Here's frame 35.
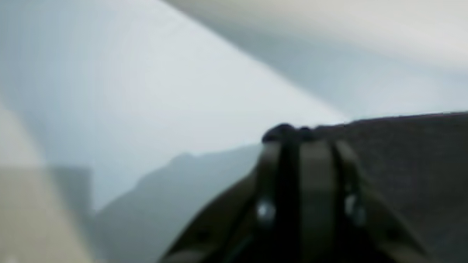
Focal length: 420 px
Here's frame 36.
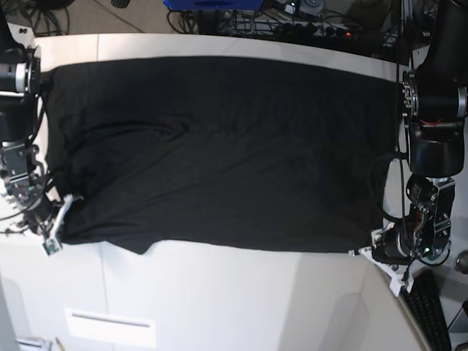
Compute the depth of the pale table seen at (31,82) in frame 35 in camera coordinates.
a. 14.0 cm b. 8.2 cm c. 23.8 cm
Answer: c
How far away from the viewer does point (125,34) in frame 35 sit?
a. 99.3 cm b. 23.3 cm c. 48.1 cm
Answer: b
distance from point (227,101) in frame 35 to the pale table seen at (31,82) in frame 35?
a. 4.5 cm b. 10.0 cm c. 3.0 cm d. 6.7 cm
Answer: b
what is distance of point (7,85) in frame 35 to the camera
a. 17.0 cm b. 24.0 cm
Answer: b
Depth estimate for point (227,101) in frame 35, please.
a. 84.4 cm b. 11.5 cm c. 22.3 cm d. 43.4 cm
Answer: c
